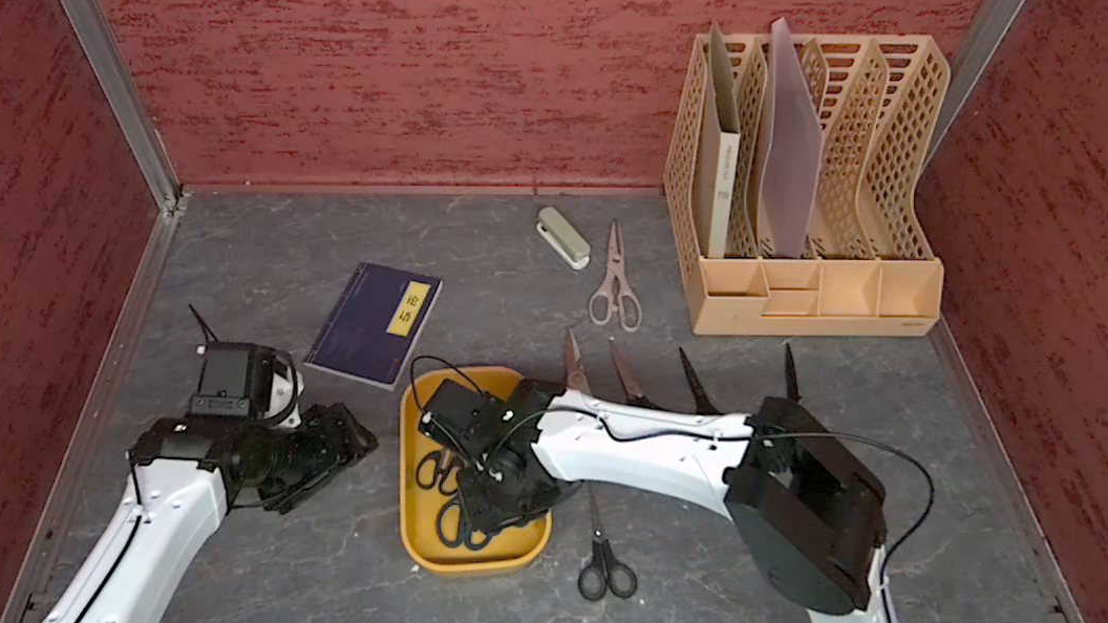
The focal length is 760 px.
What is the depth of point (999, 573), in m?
0.863
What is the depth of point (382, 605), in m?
0.836
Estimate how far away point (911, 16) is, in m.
1.029
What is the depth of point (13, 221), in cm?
87.7
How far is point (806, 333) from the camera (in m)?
1.067
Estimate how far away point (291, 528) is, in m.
0.890
